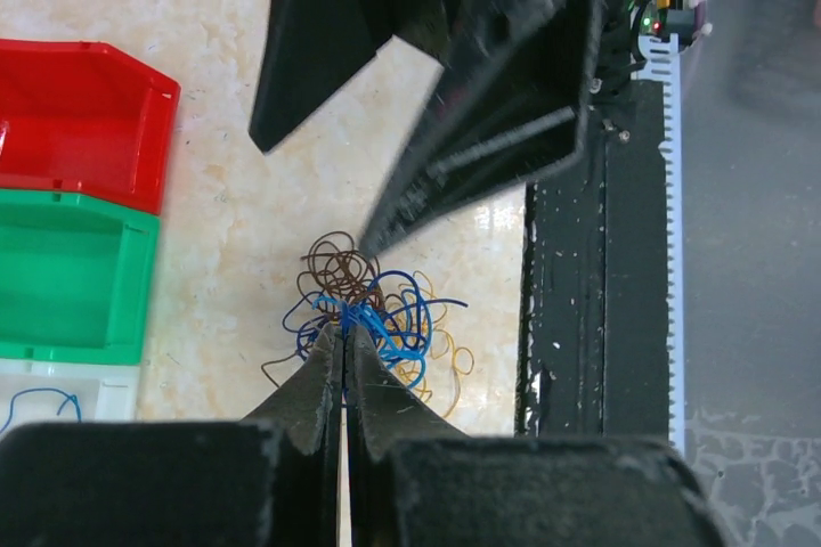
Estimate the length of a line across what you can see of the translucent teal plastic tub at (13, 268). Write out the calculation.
Physical size: about 12.0 cm
Opposite edges: (2, 357), (14, 191)
Apparent size = sqrt((14 - 2)^2 + (357 - 191)^2) = 166 px
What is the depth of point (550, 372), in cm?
40.9
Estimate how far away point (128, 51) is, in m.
0.46
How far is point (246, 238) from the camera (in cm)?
43.0
